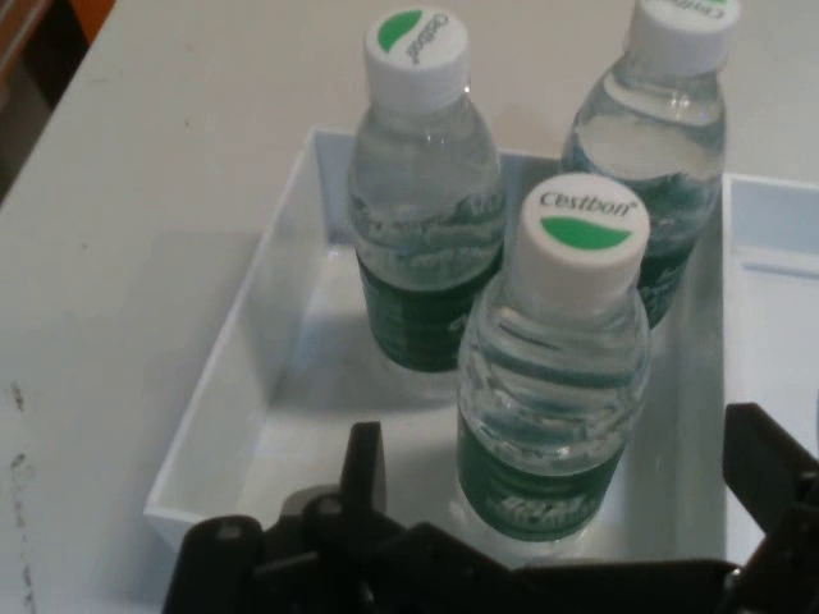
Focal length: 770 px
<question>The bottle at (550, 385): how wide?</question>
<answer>2.2 inches.</answer>
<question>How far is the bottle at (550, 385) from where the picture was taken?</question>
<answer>8.5 inches.</answer>
